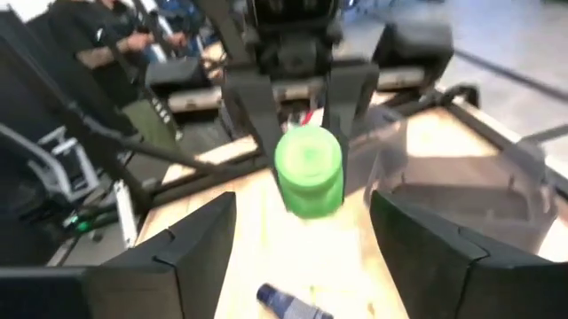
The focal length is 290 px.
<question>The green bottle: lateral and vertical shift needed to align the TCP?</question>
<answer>left: 0.1 inches / up: 1.0 inches</answer>
